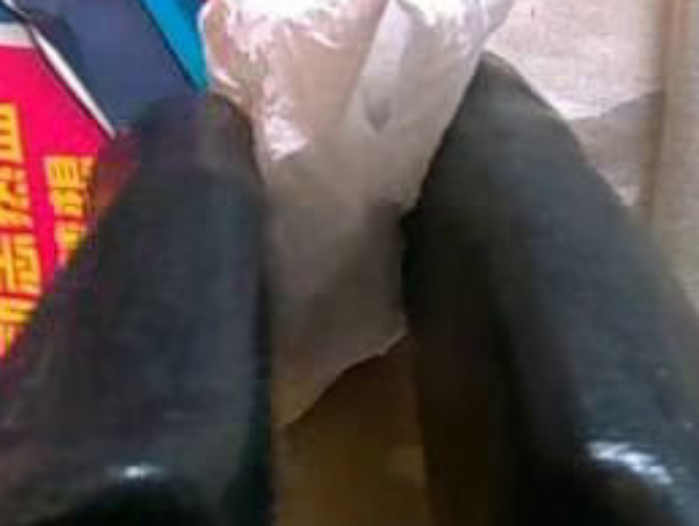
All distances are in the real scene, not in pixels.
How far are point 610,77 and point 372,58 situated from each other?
29mm

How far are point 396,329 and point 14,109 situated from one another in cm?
4.7

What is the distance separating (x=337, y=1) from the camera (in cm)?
10.1

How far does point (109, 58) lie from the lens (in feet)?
0.371

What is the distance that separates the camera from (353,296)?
0.113 metres

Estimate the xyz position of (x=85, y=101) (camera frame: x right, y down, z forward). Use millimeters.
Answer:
(-28, -17, 112)

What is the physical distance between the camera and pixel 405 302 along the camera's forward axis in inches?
4.37

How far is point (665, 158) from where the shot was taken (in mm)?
114

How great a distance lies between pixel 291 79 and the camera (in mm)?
104

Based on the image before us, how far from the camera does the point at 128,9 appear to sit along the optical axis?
0.374ft

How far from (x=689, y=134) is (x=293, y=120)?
0.042 m

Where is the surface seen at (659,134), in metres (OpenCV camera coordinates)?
(0.032, -0.013, 0.114)

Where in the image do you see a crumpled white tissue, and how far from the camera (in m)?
(353,47), 0.101 m

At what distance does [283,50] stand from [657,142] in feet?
0.132

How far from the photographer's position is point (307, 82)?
0.339ft
